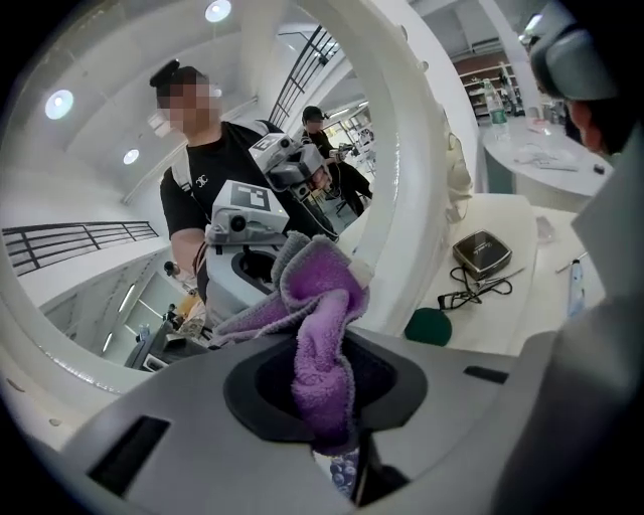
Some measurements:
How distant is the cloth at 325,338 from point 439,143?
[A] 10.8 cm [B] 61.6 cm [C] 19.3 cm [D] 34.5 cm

C

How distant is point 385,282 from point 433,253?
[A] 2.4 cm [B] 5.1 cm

B

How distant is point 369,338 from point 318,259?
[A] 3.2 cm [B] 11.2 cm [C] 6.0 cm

C

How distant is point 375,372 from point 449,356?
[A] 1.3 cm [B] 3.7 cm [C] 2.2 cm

B

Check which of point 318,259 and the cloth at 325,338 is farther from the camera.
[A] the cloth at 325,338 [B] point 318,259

B

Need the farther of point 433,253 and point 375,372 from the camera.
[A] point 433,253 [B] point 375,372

A

